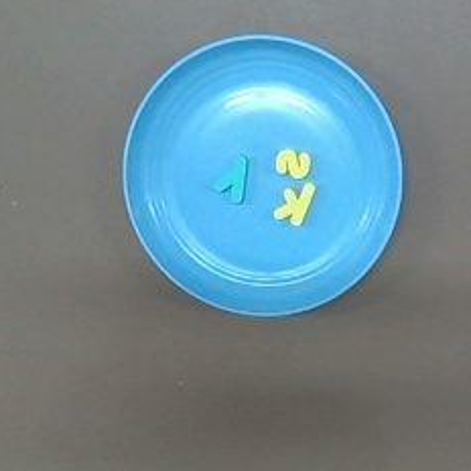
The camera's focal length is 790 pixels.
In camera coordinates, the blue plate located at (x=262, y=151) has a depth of 57 cm.
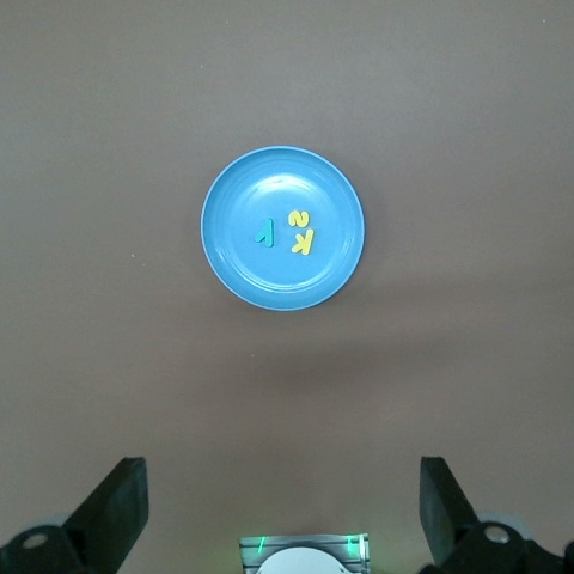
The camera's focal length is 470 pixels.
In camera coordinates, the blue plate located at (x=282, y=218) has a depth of 57 cm.
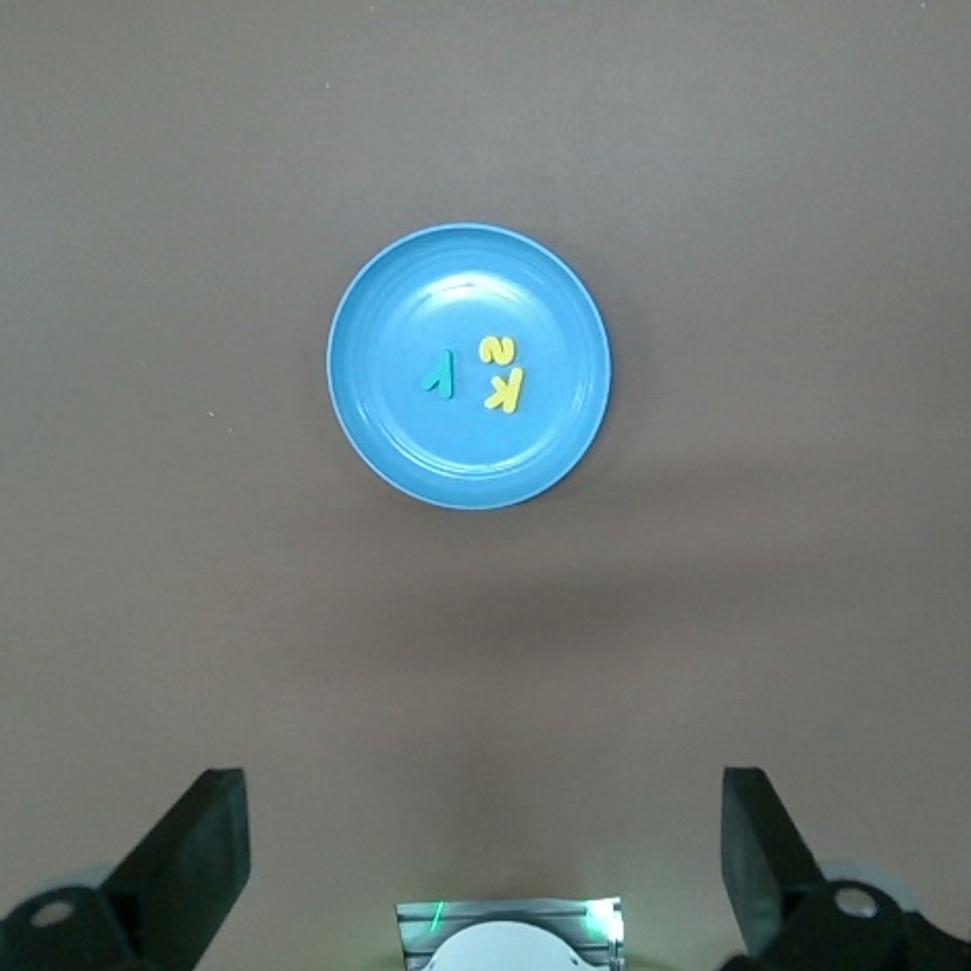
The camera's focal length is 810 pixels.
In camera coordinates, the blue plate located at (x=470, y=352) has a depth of 57 cm.
